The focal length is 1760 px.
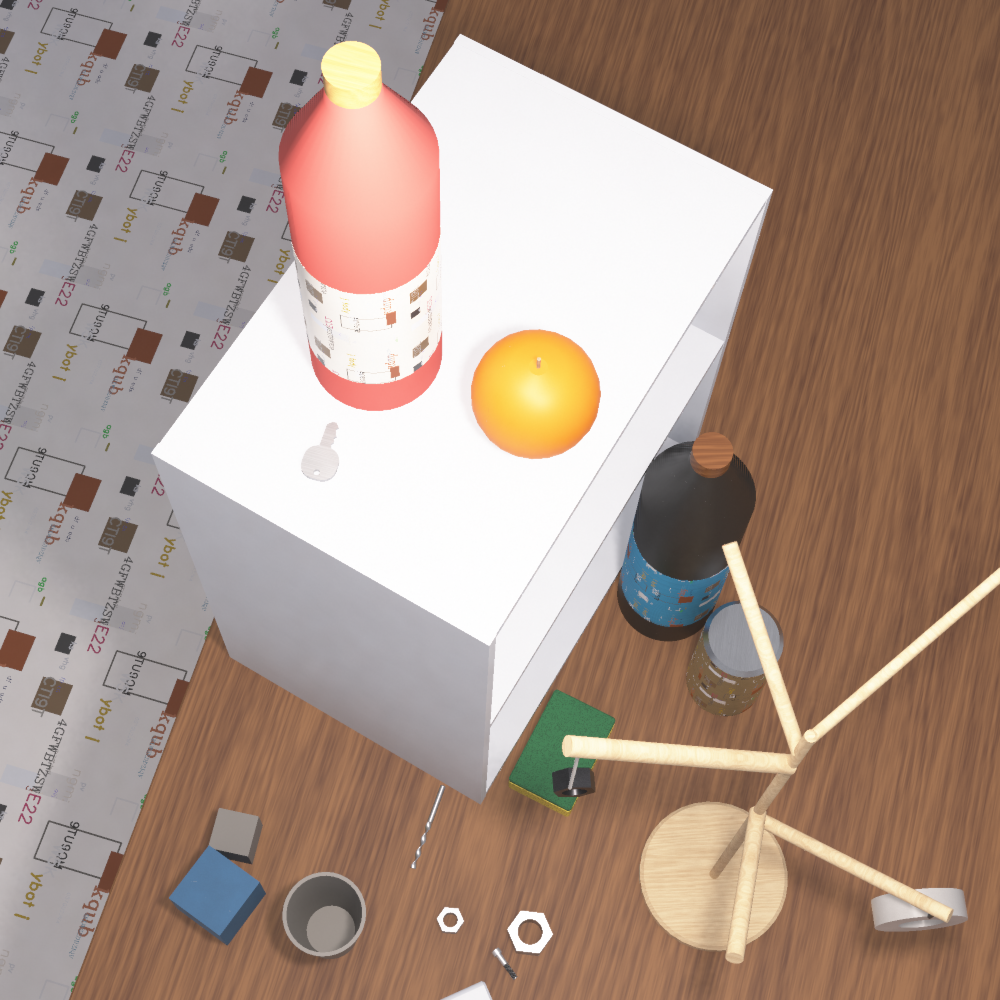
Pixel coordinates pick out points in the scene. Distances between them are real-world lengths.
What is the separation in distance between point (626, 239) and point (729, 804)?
1.731 ft

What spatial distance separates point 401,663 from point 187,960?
0.374 metres

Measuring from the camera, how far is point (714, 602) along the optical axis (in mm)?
1511

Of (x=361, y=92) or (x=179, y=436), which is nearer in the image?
(x=361, y=92)

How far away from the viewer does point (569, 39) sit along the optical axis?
180.7 centimetres

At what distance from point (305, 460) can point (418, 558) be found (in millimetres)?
99

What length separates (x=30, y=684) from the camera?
2296 mm

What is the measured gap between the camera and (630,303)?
1196 mm

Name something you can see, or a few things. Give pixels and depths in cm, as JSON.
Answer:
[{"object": "cube", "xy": [236, 835], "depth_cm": 144.8}, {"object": "nut", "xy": [579, 782], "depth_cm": 116.1}]

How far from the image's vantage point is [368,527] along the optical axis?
3.701 feet

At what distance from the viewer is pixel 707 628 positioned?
4.711 ft

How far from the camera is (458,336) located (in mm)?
1183

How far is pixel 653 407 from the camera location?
4.599ft

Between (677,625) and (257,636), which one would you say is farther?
(677,625)

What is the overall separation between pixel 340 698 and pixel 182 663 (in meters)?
0.913

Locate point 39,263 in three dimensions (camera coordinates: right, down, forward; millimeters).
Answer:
(-664, -341, 2539)

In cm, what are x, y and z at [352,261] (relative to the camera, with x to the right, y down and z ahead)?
(-8.2, -13.3, 98.3)

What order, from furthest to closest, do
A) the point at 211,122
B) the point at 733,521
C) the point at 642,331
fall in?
the point at 211,122 > the point at 733,521 > the point at 642,331
